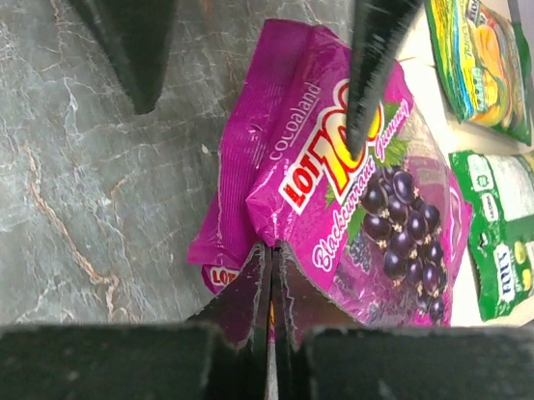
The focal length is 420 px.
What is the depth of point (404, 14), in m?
0.10
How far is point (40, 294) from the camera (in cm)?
15.7
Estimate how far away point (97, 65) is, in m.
0.19
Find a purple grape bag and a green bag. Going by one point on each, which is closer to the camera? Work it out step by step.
Purple grape bag: at (283, 150), depth ≈ 15.4 cm
Green bag: at (519, 239), depth ≈ 34.3 cm
Depths: 15.4 < 34.3
Closer: purple grape bag
